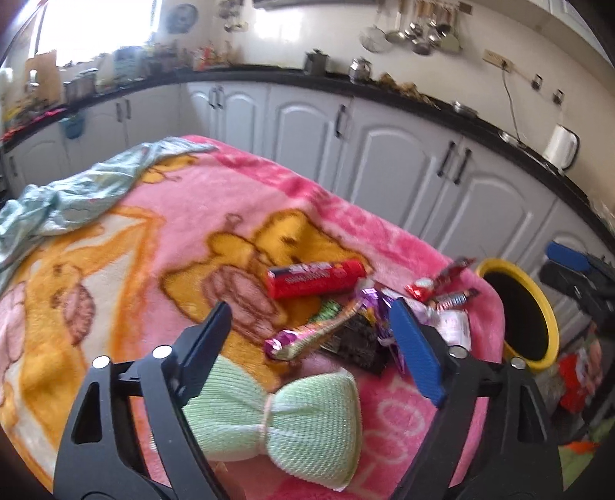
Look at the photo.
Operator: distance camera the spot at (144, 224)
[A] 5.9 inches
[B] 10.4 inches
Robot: [B] 10.4 inches
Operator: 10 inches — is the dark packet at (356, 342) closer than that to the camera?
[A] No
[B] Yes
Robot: [B] Yes
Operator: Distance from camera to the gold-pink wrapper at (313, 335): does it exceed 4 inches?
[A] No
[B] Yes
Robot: [B] Yes
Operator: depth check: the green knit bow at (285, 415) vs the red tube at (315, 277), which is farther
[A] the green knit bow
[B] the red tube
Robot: [B] the red tube
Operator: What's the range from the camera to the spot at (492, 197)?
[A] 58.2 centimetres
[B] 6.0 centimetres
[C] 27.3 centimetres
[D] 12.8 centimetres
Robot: [A] 58.2 centimetres
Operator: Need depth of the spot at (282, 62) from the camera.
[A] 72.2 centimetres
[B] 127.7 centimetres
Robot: [B] 127.7 centimetres
